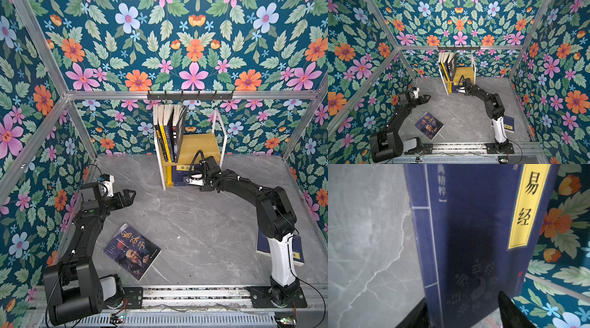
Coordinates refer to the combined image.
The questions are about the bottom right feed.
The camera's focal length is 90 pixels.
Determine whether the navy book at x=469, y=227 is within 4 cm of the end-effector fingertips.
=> No.
